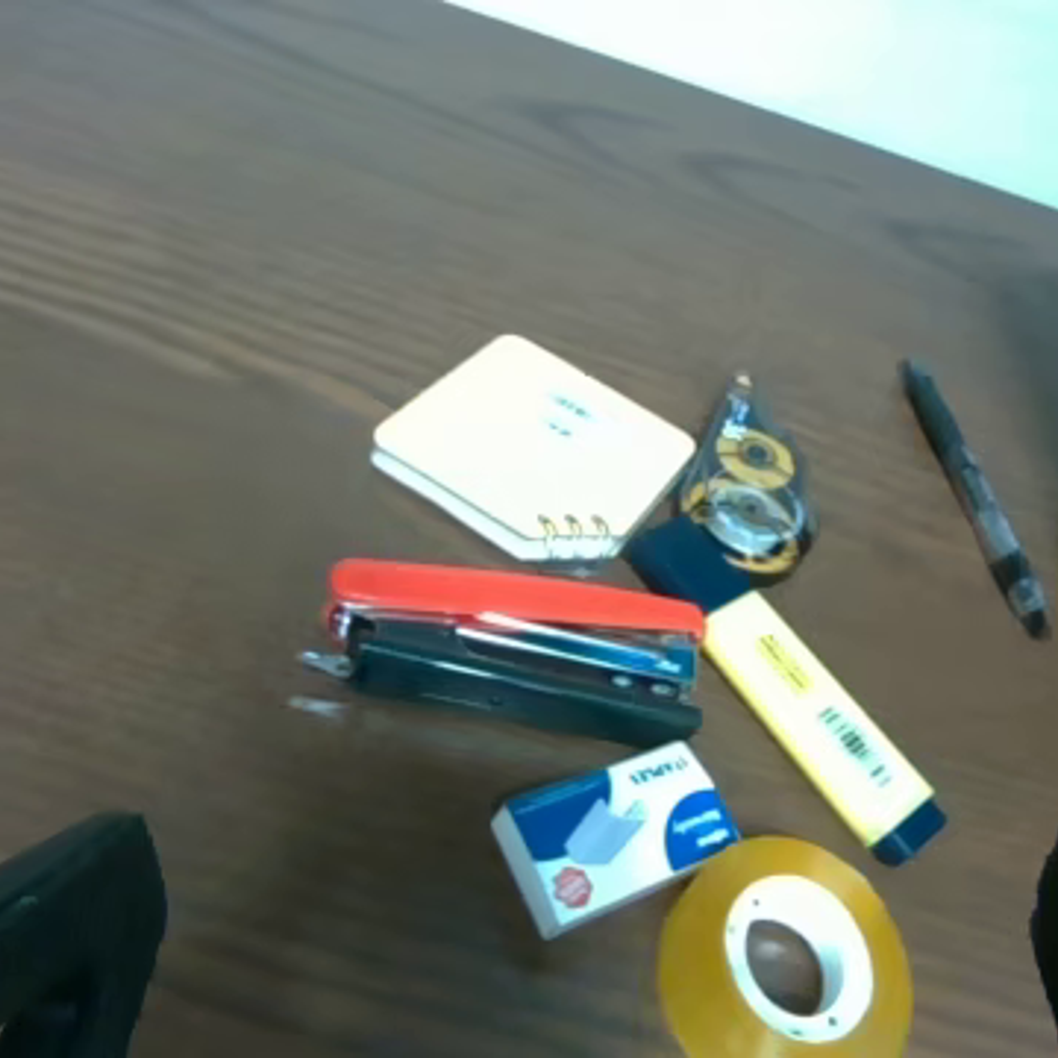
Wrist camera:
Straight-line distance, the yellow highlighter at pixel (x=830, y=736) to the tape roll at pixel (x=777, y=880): 5 cm.
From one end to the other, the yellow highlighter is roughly 11 cm.
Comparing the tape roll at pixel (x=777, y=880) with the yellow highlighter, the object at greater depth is the yellow highlighter.
